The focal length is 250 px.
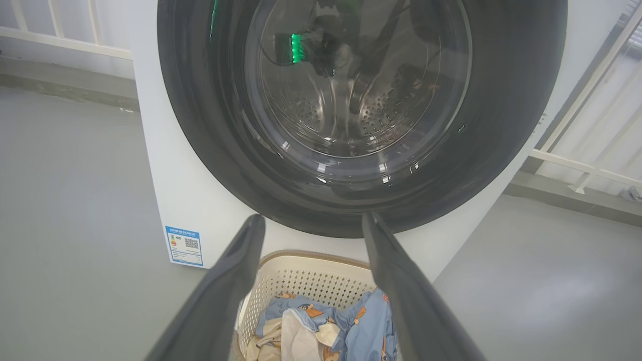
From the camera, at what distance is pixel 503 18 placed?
0.272 meters

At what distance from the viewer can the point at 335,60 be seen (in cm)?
36.0

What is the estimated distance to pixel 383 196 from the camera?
41.8cm

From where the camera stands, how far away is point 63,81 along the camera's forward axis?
114.2 centimetres

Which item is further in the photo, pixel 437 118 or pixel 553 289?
pixel 553 289

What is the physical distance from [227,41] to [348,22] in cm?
16.2

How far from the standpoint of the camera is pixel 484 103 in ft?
1.081

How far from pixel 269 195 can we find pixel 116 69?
4.853ft

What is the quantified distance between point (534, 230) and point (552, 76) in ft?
3.714

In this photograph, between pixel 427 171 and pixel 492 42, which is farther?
pixel 427 171

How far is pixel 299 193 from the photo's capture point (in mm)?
417

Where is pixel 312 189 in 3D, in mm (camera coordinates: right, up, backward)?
(-17, 3, -419)

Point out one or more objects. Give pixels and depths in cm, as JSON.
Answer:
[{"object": "blue label sticker", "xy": [184, 245], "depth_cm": 52.7}]

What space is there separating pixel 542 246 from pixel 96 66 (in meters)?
2.342

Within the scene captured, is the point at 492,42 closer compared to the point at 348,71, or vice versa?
the point at 492,42

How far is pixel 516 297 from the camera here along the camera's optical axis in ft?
2.454

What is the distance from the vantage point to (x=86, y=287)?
19.49 inches

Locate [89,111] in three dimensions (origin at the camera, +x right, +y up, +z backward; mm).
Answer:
(-1123, 386, -1133)
